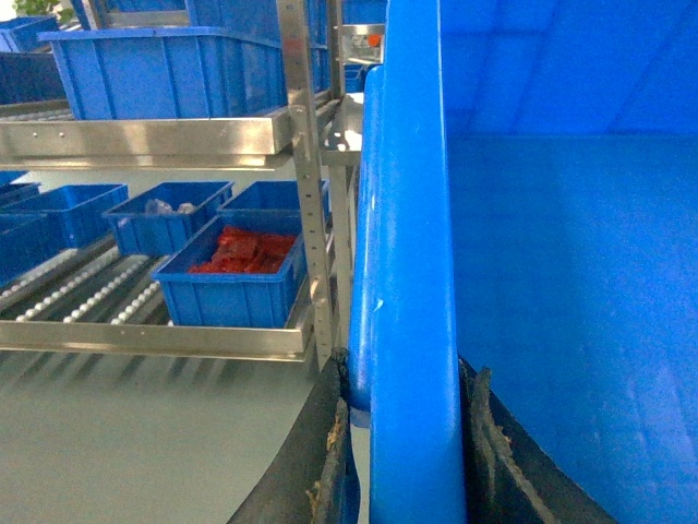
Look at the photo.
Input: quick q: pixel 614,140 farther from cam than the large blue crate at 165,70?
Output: No.
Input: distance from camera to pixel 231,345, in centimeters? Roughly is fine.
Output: 114 centimeters.
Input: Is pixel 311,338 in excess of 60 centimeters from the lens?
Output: Yes.
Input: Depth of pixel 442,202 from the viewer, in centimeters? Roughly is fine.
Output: 9 centimeters.
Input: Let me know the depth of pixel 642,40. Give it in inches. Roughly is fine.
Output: 9 inches.
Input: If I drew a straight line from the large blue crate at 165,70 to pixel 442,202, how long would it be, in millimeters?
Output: 885 millimeters.
